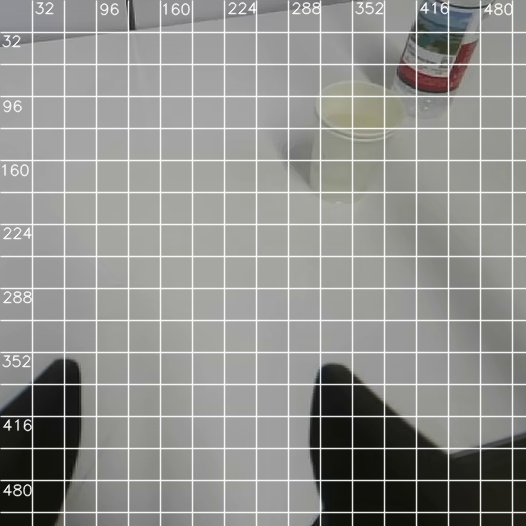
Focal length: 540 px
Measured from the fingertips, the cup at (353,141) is 0.347 meters away.
